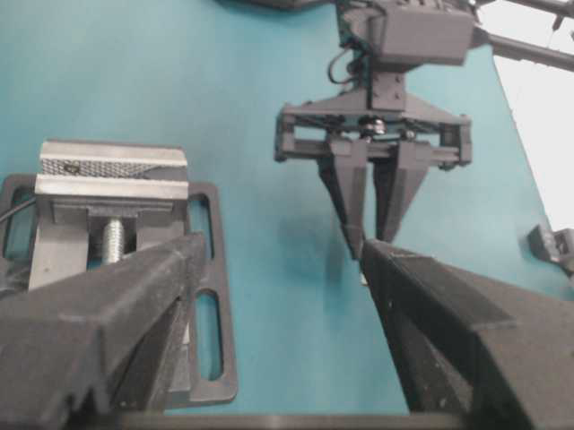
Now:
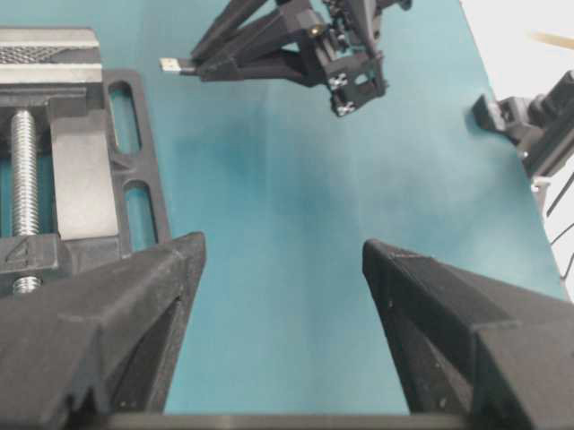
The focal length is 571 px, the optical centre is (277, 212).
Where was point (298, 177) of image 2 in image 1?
[356, 295]
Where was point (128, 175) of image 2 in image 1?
[200, 283]
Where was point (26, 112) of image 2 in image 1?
[118, 222]
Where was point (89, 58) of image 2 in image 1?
[177, 176]
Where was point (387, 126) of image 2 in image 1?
[443, 250]
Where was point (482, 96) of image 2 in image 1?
[538, 226]
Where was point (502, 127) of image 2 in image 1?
[557, 258]
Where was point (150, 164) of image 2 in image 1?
[220, 274]
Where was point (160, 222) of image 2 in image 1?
[225, 331]
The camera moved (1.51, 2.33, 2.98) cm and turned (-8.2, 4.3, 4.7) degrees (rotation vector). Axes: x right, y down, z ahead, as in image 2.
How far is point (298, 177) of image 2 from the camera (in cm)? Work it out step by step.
In image 1: (356, 295)
Lens distortion: small
Corrected for the turn = (356, 295) rotated by (8.2, -4.3, -4.7) degrees = (315, 208)
Disparity in y = 208 − 177 = 31 px
Pixels from centre = 208 − 212 = -4 px
Depth = (focal length × move down − pixels from centre × move ahead) ÷ disparity = (571 × 2.33 − (-4) × 2.98) ÷ 31 = (1330.43 − (-11.92)) ÷ 31 = 1342.35 ÷ 31 = 43.3 cm
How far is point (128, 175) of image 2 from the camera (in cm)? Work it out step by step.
In image 1: (200, 283)
Lens distortion: small
Corrected for the turn = (200, 283) rotated by (8.2, -4.3, -4.7) degrees = (159, 209)
Disparity in y = 209 − 175 = 34 px
Pixels from centre = 209 − 212 = -3 px
Depth = (focal length × move down − pixels from centre × move ahead) ÷ disparity = (571 × 2.33 − (-3) × 2.98) ÷ 34 = (1330.43 − (-8.94)) ÷ 34 = 1339.37 ÷ 34 = 39.4 cm
